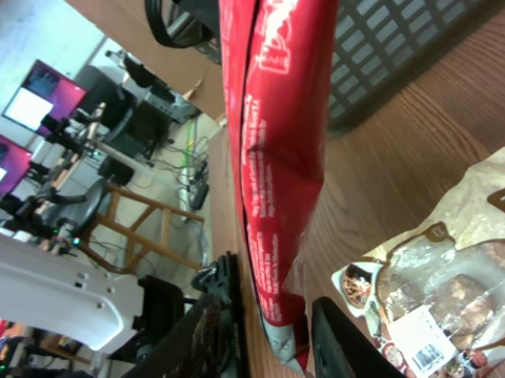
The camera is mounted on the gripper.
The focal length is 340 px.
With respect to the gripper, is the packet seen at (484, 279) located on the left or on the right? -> right
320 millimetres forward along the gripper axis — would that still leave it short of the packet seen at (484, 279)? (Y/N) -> N
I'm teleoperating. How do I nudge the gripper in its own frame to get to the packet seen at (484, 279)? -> right 172 millimetres / down 110 millimetres / forward 147 millimetres
